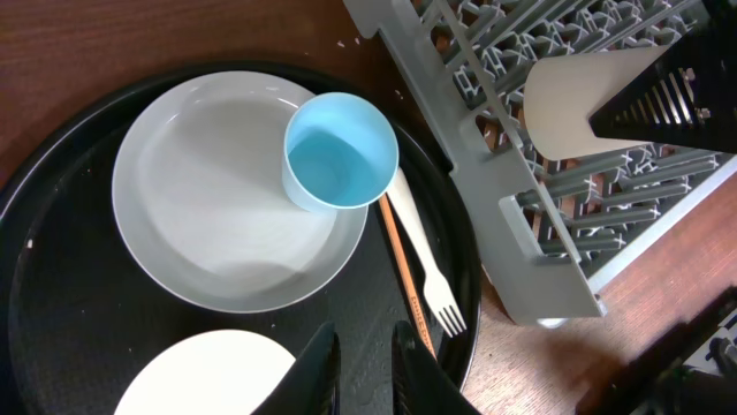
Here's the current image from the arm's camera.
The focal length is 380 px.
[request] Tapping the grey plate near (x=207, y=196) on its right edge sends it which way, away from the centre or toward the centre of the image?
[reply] away from the centre
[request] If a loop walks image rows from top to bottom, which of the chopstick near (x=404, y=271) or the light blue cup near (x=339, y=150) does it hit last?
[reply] the chopstick
